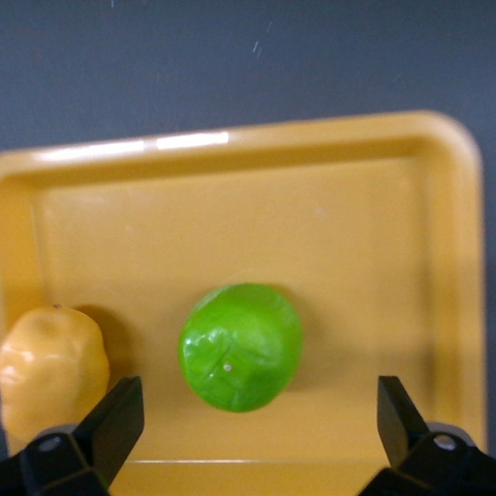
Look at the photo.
How wide must the gripper open to fit around the apple (centimeters)?
7.7
Can you tell how far the apple is from the camera (centimeters)?
21.9
